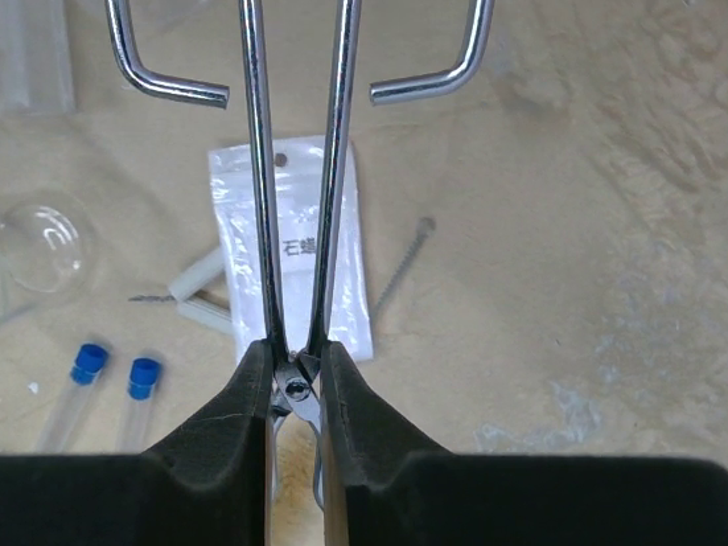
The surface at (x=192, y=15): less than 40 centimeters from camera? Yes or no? Yes.
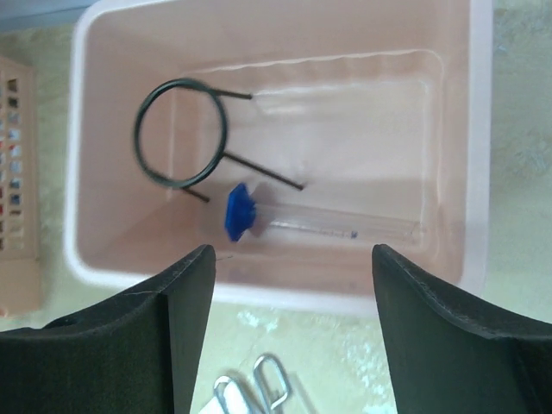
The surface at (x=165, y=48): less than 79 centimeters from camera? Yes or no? Yes.
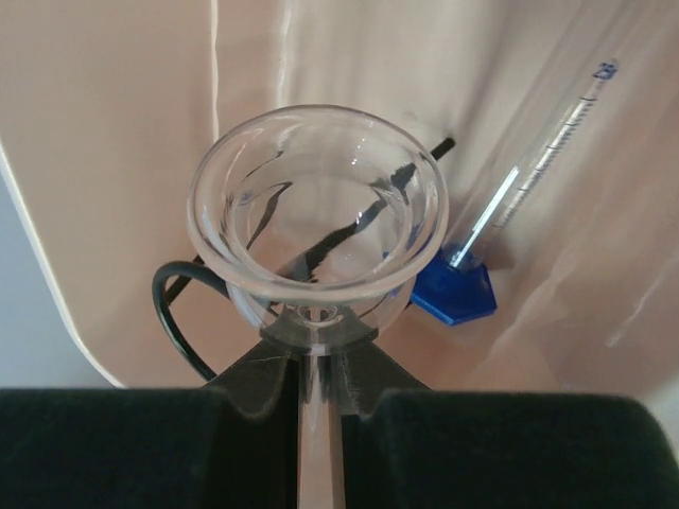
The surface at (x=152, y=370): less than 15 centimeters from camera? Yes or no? No.
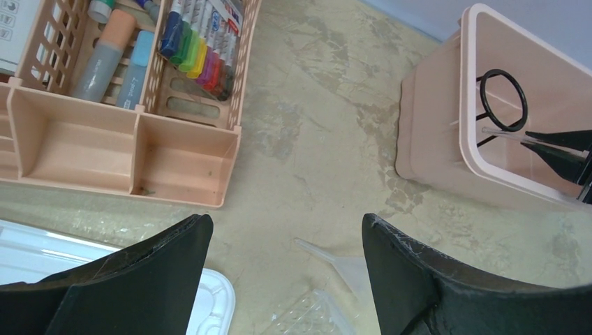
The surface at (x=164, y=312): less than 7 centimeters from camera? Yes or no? No.
